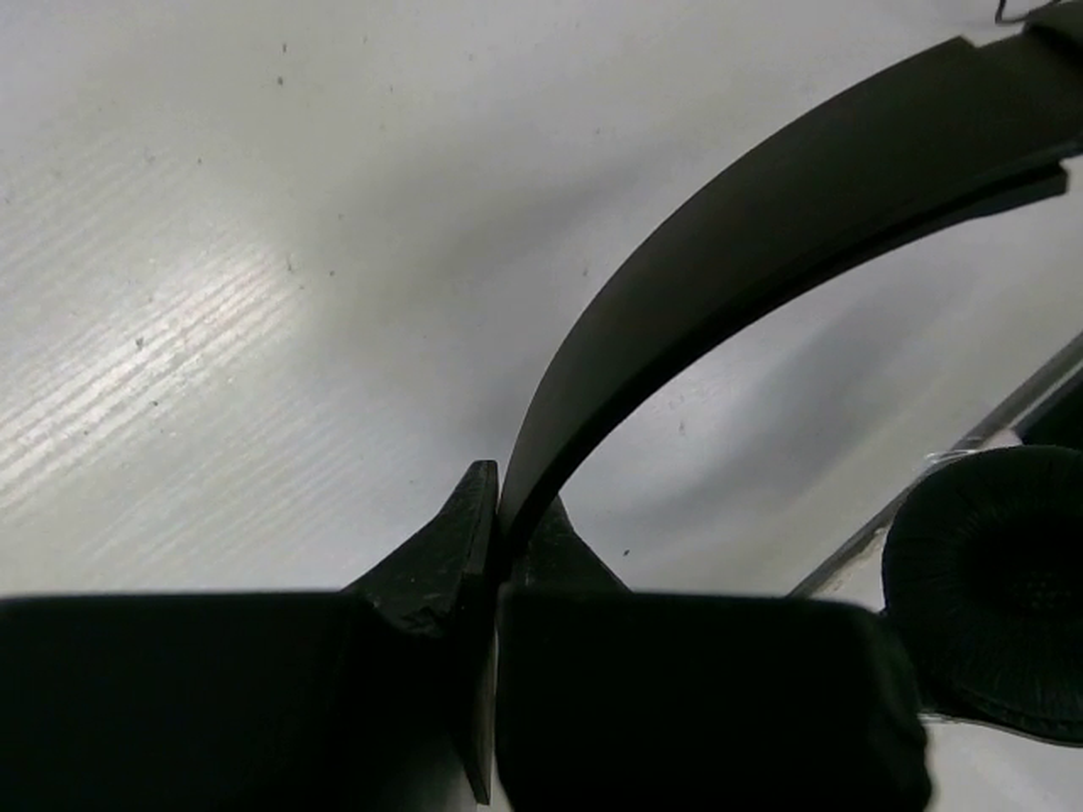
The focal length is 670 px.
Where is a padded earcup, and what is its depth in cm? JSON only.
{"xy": [984, 554], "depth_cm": 15.7}
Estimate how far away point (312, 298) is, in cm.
23.2
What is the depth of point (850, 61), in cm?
27.9
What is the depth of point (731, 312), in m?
0.068
